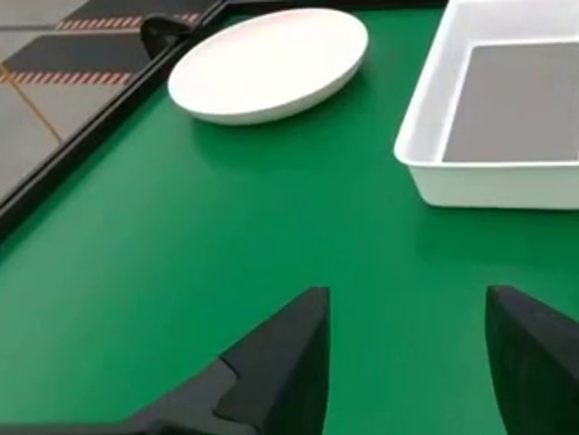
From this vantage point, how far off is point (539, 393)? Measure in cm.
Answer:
about 8.0 centimetres
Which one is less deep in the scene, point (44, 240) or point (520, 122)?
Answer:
point (520, 122)
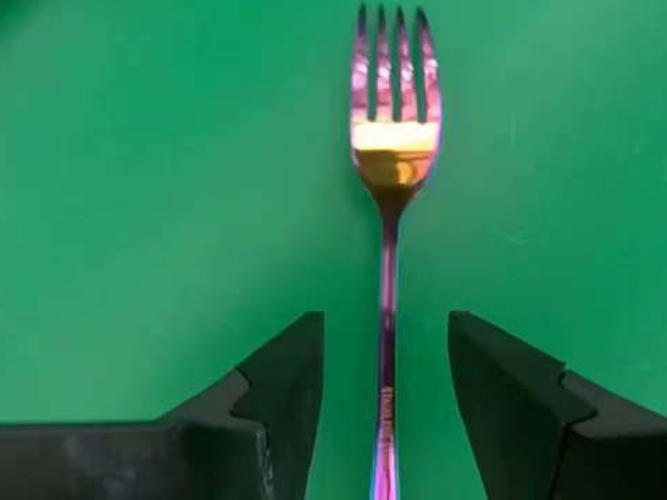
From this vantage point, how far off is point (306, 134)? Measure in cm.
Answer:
about 14.3 centimetres
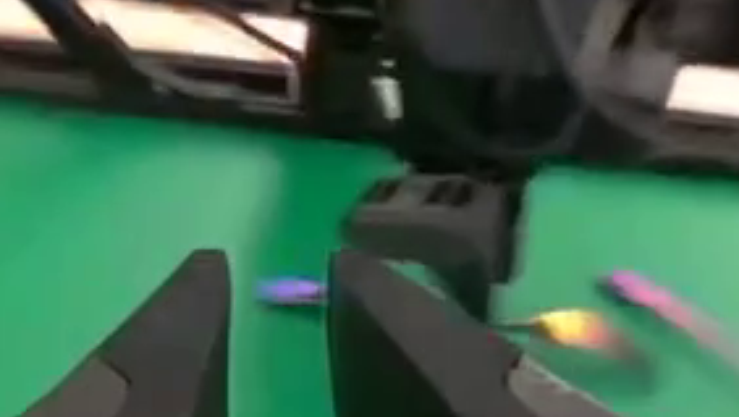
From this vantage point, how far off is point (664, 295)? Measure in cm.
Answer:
about 50.8 centimetres
